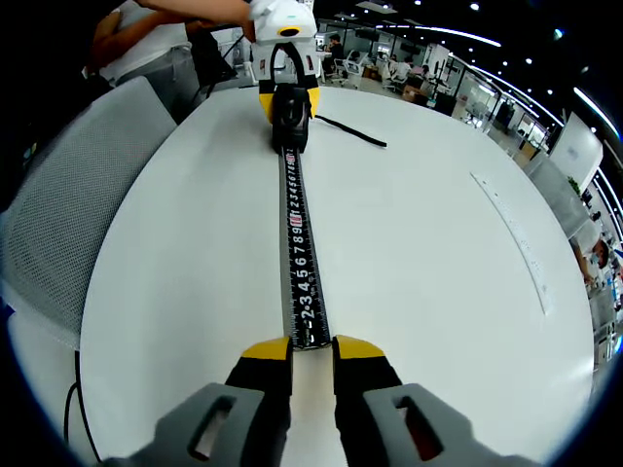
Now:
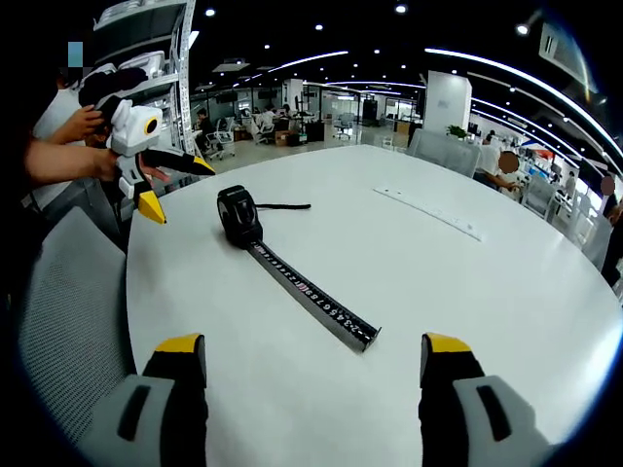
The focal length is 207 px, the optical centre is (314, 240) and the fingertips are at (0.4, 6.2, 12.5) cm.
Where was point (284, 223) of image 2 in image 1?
[344, 148]
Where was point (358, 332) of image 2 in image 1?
[308, 323]
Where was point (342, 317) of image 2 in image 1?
[306, 287]
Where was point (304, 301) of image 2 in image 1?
[283, 237]
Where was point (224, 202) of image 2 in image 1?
[277, 96]
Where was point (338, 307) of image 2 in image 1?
[312, 272]
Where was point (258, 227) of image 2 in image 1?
[303, 135]
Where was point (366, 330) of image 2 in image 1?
[318, 328]
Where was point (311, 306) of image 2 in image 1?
[284, 250]
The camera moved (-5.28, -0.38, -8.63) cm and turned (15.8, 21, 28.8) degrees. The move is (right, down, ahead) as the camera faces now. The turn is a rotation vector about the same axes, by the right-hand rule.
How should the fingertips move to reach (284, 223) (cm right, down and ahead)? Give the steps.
In image 1: (344, 148)
Lens distortion: small
Corrected for the turn = (344, 148) rotated by (-15.8, -21, -28.8) degrees = (237, 222)
Parallax in x = 237 - 284 = -47 px
Pixels from centre = 237 - 314 = -77 px
Depth = (focal length * move right - pixels from centre * move ahead) / parallax = (207 * (-5.28) - (-77) * (-8.63)) / (-47) = (-1092.96 - 664.51) / (-47) = -1757.47 / (-47) = 37.4 cm
Right of the camera = (x - centre x) * depth / focal length = (284 - 314) * 37.4 / 207 = -5.4 cm
Down from the camera = (y - centre y) * depth / focal length = (223 - 240) * 37.4 / 207 = -3.1 cm
From the fingertips = (right, down, depth) - fingertips = (-5.4, -3.1, 37.4) - (0.4, 6.2, 12.5) = (-5.8, -9.3, 24.9) cm
Would the fingertips close on that exact spot? no
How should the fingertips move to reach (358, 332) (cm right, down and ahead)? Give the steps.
In image 1: (308, 323)
Lens distortion: small
Corrected for the turn = (308, 323) rotated by (-15.8, -21, -28.8) degrees = (291, 415)
Parallax in y = 415 - 332 = 83 px
Pixels from centre = 415 - 240 = 175 px
Depth = (focal length * move down - pixels from centre * move ahead) / parallax = (207 * (-0.38) - 175 * (-8.63)) / 83 = (-78.66 - (-1510.25)) / 83 = 1431.59 / 83 = 17.2 cm
Right of the camera ≈ 4.0 cm
Down from the camera ≈ 8.5 cm
From the fingertips = (right, down, depth) - fingertips = (4.0, 8.5, 17.2) - (0.4, 6.2, 12.5) = (3.6, 2.3, 4.7) cm
Would the fingertips close on that exact spot? no
